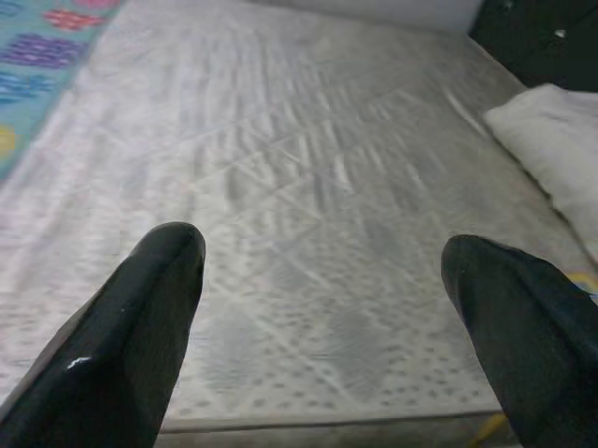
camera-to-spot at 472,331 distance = 9 cm.
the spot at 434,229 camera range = 63 cm.
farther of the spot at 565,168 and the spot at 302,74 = The spot at 302,74.
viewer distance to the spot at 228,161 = 65 cm.
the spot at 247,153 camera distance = 68 cm.
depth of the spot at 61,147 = 61 cm.
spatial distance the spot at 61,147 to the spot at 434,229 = 62 cm.
